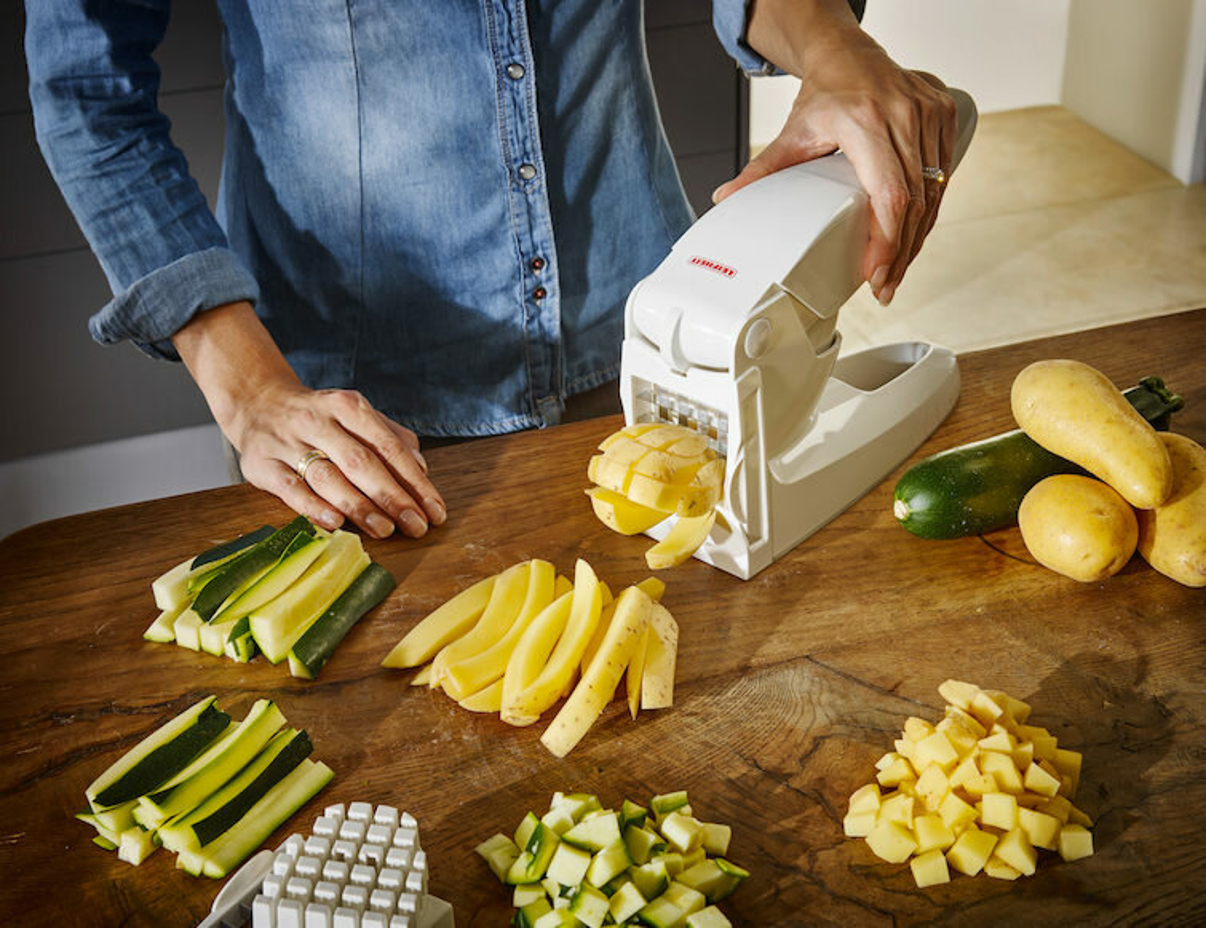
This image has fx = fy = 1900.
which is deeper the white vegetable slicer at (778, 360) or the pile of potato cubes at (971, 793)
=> white vegetable slicer
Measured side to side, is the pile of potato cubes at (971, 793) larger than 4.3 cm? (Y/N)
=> Y
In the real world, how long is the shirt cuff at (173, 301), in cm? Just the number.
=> 10.1
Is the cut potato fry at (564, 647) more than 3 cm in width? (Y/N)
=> N
